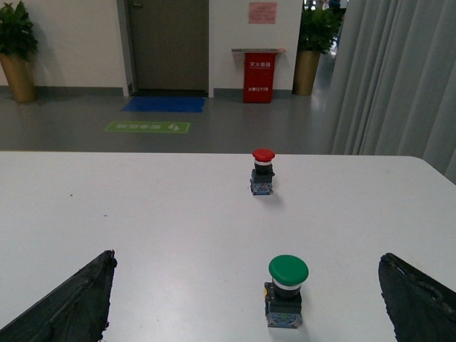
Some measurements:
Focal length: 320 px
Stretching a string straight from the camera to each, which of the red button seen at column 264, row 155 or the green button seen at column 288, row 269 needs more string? The red button
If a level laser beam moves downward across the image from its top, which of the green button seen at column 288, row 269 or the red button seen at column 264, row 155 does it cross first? The red button
